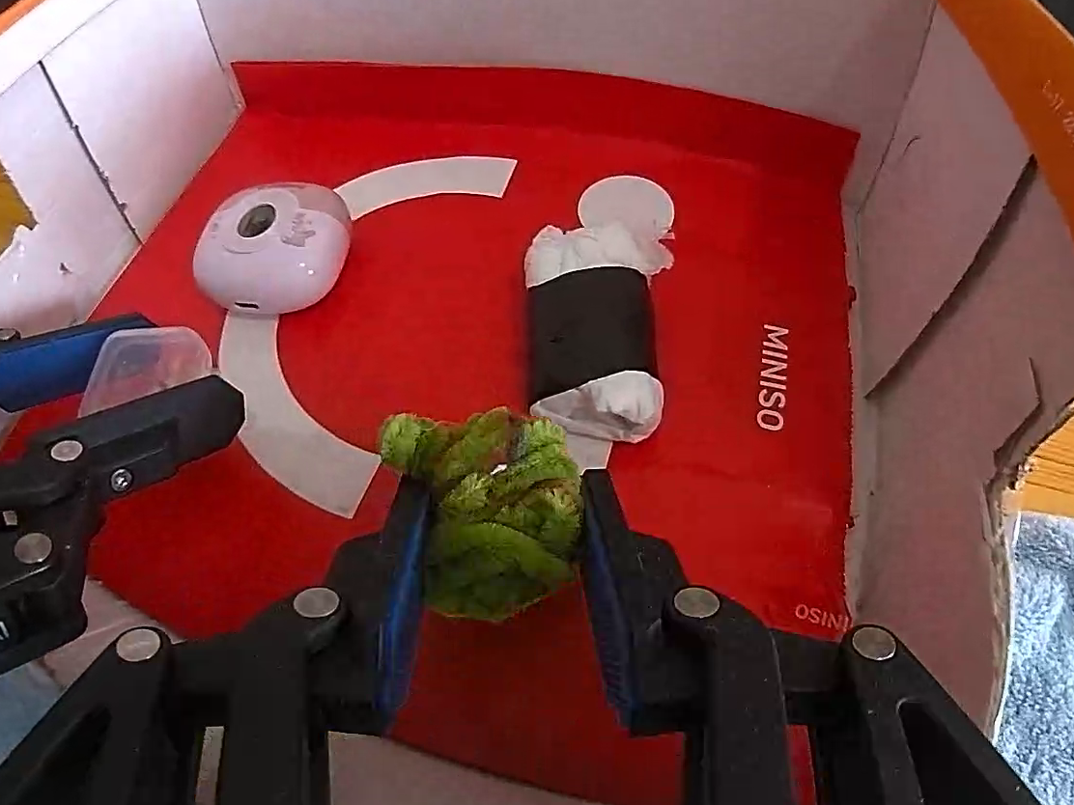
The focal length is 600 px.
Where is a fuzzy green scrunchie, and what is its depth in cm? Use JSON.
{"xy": [501, 517], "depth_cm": 10.1}
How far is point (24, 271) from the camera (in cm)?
15.9
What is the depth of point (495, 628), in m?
0.12
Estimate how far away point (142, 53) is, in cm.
18.4
